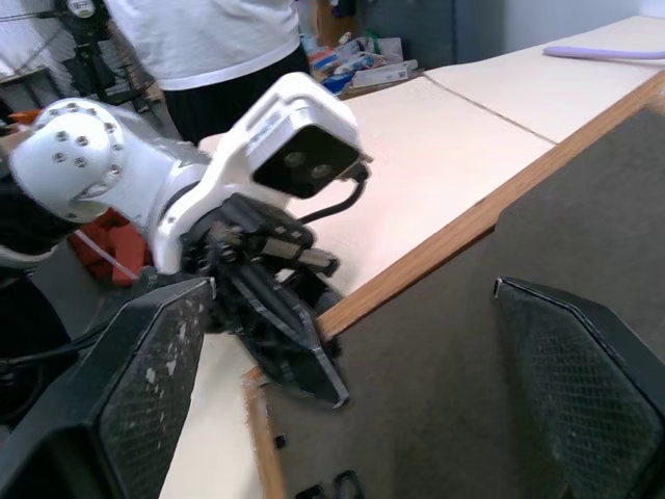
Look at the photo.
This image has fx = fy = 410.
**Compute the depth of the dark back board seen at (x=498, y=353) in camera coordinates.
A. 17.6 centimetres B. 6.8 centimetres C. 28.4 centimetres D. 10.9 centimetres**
D

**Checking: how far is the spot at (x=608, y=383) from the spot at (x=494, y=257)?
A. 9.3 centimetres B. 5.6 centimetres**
B

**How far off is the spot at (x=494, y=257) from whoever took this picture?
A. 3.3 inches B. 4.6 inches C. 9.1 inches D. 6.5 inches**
B

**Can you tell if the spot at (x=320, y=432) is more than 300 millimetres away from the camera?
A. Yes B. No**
B

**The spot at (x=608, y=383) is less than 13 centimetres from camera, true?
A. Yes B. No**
A

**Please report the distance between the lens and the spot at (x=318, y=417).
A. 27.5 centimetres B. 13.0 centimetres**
B

